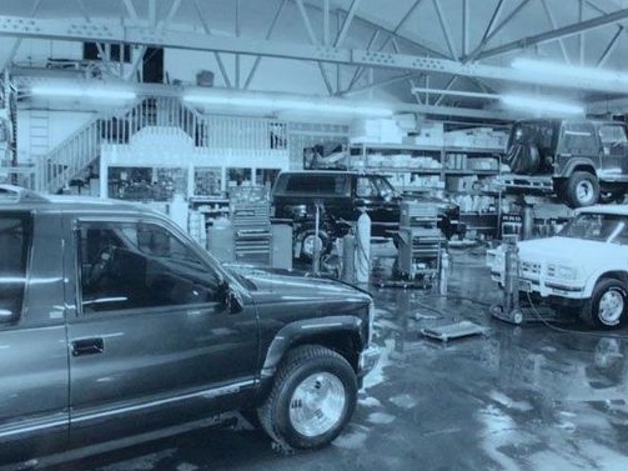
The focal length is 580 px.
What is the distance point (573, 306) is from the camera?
27.7ft

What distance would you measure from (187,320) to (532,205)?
49.1 feet

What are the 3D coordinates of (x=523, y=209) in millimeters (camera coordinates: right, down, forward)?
(5571, -702, 15842)

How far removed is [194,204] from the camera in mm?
15934

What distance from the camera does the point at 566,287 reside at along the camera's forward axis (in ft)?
26.7

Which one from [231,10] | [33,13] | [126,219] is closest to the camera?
[126,219]

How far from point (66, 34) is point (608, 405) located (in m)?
7.83

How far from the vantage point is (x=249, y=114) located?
2047 cm

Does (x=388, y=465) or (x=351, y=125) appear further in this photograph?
(x=351, y=125)

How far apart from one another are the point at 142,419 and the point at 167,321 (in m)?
0.59

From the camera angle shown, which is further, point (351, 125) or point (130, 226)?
point (351, 125)

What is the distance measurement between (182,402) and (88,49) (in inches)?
716

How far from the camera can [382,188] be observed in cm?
1535

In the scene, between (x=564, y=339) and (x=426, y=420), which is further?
(x=564, y=339)

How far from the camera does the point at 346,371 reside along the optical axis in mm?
4375

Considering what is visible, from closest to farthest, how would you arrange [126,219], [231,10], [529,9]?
[126,219]
[529,9]
[231,10]

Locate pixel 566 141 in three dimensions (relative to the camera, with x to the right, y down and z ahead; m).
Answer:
(5.89, -2.20, 13.97)

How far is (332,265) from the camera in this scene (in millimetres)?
13405

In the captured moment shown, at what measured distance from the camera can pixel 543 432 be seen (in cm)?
484

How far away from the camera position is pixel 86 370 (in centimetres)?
313

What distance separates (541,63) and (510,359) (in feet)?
18.9

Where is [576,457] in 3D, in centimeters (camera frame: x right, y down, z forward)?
(192, 163, 440)

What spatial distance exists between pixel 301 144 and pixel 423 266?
416 inches
